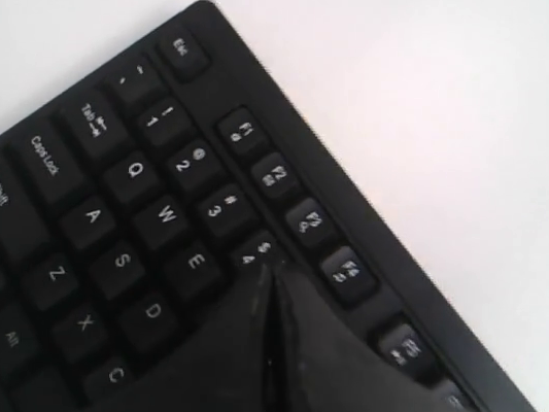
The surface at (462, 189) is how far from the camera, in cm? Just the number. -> 17.8
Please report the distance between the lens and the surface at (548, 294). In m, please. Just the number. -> 0.170
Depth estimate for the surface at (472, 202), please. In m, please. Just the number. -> 0.177
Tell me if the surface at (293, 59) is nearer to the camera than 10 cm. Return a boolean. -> false
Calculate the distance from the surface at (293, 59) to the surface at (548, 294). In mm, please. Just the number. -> 119
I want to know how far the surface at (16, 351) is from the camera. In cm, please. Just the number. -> 15.8
